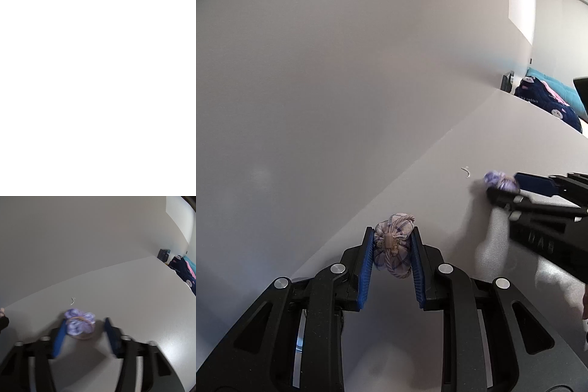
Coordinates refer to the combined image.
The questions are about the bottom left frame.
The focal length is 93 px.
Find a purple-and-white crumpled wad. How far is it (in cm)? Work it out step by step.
Pixel: (79, 324)
Endpoints: (79, 310), (82, 334)
Size in pixels = √((82 - 79)² + (334 - 310)²) = 24 px
Physical size ≈ 3.2 cm
Distance = focal length · physical size / size in pixels = 93 · 3.2 / 24 = 12.4 cm
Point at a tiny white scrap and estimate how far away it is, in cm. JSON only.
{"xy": [73, 300], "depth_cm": 15.5}
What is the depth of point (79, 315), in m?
0.116
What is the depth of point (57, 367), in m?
0.090
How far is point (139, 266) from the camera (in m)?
0.224
